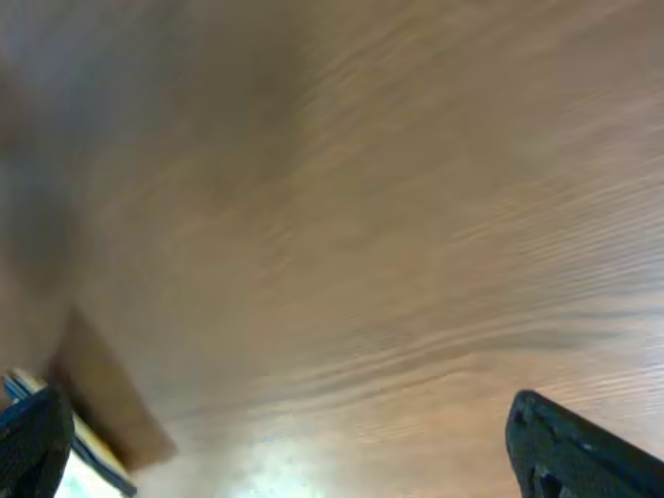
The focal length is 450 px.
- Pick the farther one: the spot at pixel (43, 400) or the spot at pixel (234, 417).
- the spot at pixel (234, 417)
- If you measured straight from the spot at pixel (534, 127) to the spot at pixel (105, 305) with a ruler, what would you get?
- around 31.7 cm
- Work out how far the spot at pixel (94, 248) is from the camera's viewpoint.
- around 33.2 cm
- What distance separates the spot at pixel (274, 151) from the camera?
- around 26.4 cm
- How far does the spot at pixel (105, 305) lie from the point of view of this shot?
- around 34.1 cm
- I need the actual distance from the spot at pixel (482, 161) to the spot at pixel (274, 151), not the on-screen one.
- around 11.4 cm
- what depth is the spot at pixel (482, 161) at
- around 22.9 cm
